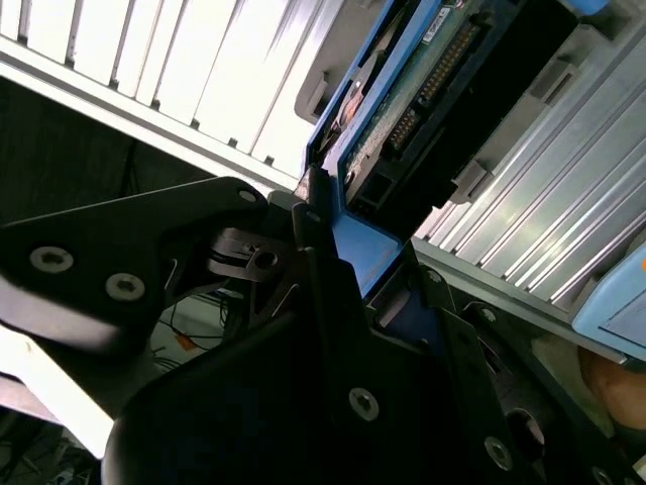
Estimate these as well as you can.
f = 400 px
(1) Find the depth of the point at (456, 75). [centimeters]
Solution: 11.6 centimeters
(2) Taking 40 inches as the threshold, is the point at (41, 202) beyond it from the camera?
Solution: Yes
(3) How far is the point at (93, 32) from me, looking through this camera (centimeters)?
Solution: 34.6 centimeters
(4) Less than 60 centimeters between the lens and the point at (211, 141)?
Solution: Yes
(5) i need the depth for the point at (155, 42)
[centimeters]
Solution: 35.0 centimeters
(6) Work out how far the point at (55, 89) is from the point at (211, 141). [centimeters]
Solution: 14.8 centimeters
